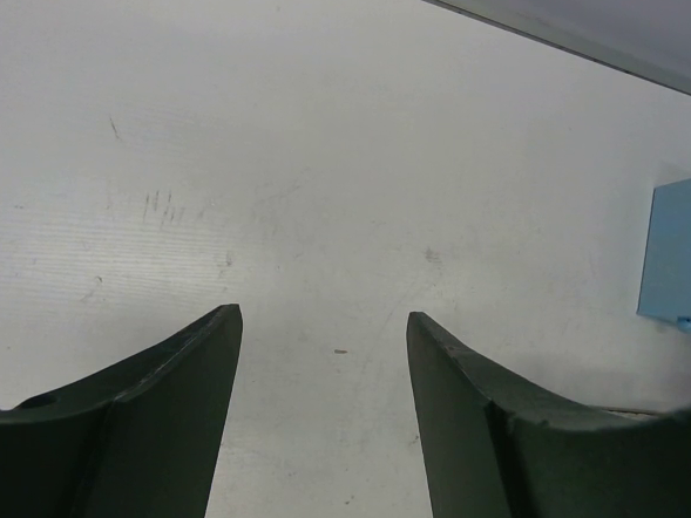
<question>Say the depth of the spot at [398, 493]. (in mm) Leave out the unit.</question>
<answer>418</answer>
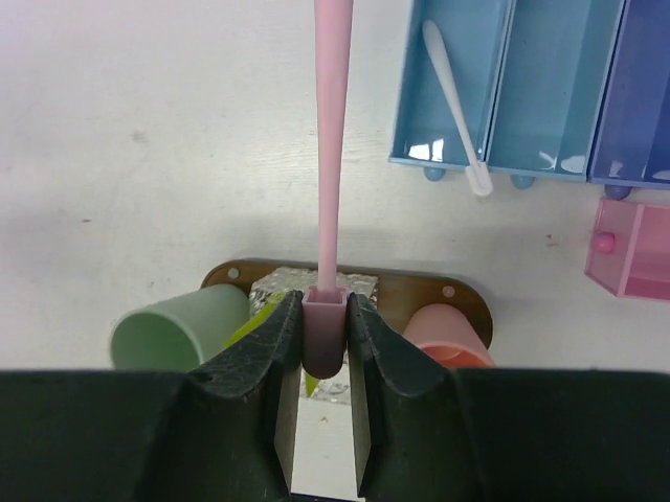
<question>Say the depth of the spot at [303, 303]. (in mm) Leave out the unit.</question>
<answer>126</answer>
